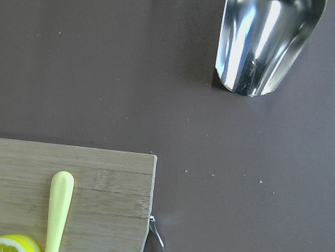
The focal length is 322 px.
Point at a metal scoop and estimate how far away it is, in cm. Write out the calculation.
Pixel: (270, 25)
Opposite edges: (223, 13), (309, 36)
Apparent span = √((309 - 223)² + (36 - 13)²) = 89 px
Real span ≈ 9.1 cm
Distance from the camera = focal length × real span / apparent span = 322 × 9.1 / 89 = 32.9 cm
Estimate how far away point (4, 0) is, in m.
0.367
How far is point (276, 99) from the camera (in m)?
0.353
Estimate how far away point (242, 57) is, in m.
0.338
